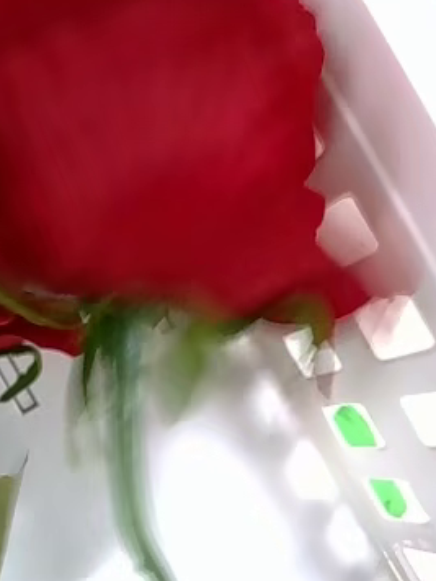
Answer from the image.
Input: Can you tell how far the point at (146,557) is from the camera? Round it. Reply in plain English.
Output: Maybe 0.18 m.
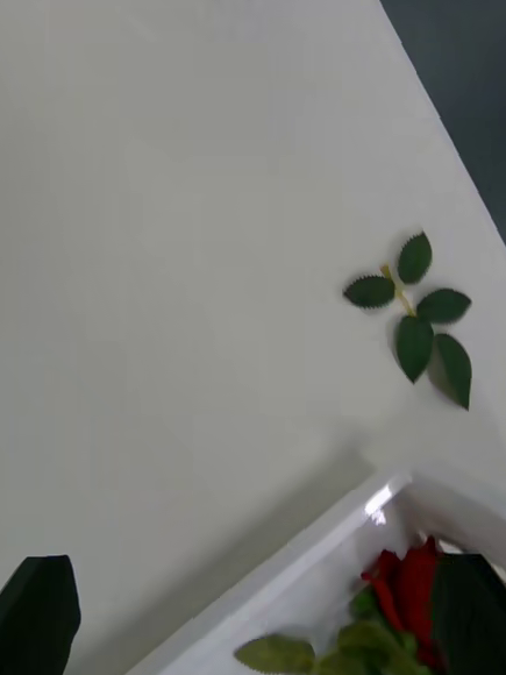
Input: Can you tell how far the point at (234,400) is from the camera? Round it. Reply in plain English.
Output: Maybe 0.35 m.
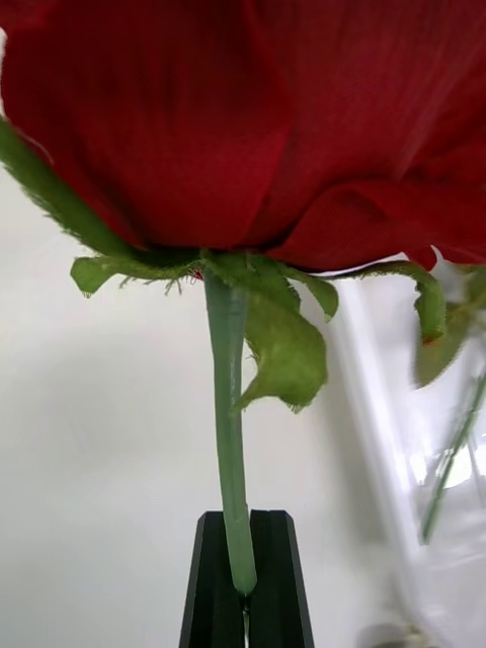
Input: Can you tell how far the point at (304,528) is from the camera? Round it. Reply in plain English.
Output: Maybe 0.28 m.
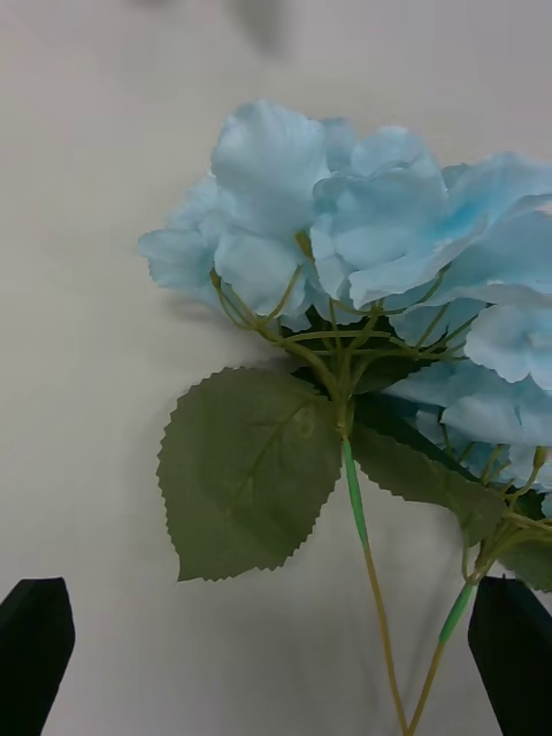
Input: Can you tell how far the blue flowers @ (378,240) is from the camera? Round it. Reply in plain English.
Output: Maybe 0.14 m.
